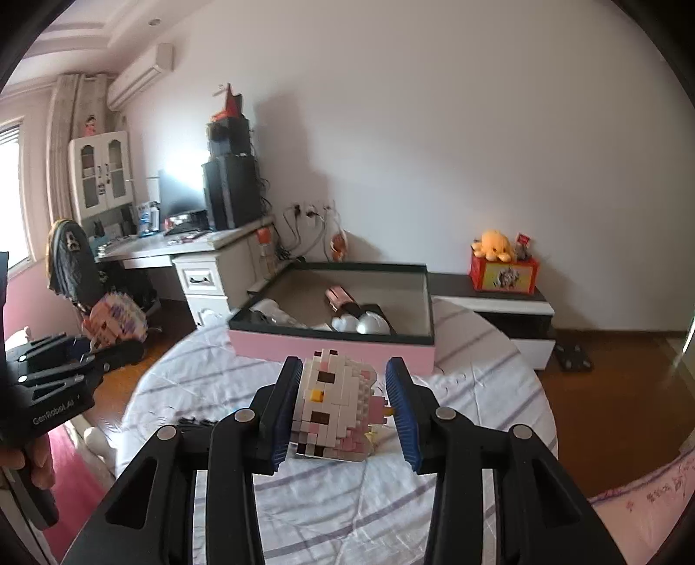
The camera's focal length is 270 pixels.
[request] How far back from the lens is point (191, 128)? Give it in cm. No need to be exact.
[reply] about 133 cm
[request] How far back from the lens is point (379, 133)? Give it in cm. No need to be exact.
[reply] about 113 cm
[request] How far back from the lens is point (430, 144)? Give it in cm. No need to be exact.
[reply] about 109 cm
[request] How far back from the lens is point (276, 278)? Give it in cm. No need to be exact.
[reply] about 49 cm
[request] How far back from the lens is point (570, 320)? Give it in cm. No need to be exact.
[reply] about 123 cm
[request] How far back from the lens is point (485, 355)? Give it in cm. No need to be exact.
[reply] about 32 cm
